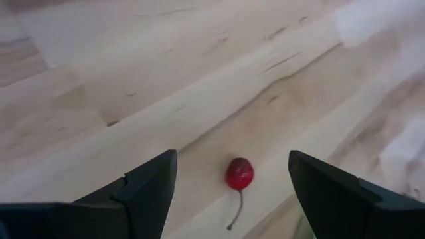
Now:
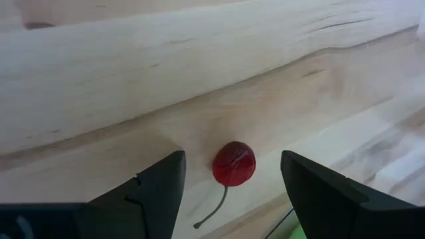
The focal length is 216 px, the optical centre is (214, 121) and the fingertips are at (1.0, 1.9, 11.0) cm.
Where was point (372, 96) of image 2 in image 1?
[334, 97]
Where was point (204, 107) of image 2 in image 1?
[208, 141]
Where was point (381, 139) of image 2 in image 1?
[365, 126]
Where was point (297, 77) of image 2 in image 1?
[264, 104]
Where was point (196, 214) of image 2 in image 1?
[227, 219]
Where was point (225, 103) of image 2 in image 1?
[221, 134]
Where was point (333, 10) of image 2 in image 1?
[273, 55]
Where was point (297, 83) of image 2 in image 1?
[267, 107]
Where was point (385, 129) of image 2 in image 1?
[364, 117]
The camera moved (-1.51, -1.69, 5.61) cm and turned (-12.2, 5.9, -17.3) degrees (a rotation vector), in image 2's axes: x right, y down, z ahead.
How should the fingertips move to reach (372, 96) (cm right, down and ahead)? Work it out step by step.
In image 1: (334, 97)
Lens distortion: small
Corrected for the turn = (334, 97) rotated by (12.2, -5.9, 17.3) degrees = (318, 85)
Disparity in x = 318 − 372 = -54 px
Pixels from centre = 318 − 214 = 104 px
Depth = (focal length × move right − pixels from centre × move ahead) ÷ disparity = (216 × (-1.51) − 104 × 5.61) ÷ (-54) = (-326.16 − 583.44) ÷ (-54) = -909.6 ÷ (-54) = 16.8 cm
Right of the camera ≈ 12.5 cm
Down from the camera ≈ -2.0 cm
From the fingertips = (right, down, depth) − fingertips = (12.5, -2.0, 16.8) − (1.0, 1.9, 11.0) = (11.5, -3.9, 5.8) cm
If I closed now, would that point be between the fingertips? no
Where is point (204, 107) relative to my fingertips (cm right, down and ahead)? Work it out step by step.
In image 1: (208, 141)
Lens distortion: small
Corrected for the turn = (208, 141) rotated by (12.2, -5.9, 17.3) degrees = (187, 89)
Disparity in y = 89 − 107 = -18 px
Pixels from centre = 89 − 121 = -32 px
Depth = (focal length × move down − pixels from centre × move ahead) ÷ disparity = (216 × (-1.69) − (-32) × 5.61) ÷ (-18) = (-365.04 − (-179.52)) ÷ (-18) = -185.52 ÷ (-18) = 10.3 cm
Right of the camera = (x − centre x) × depth ÷ focal length = (204 − 214) × 10.3 ÷ 216 = -0.5 cm
Down from the camera = (y − centre y) × depth ÷ focal length = (107 − 121) × 10.3 ÷ 216 = -0.7 cm
From the fingertips = (right, down, depth) − fingertips = (-0.5, -0.7, 10.3) − (1.0, 1.9, 11.0) = (-1.5, -2.6, -0.7) cm
If I closed now, would that point be between the fingertips? no
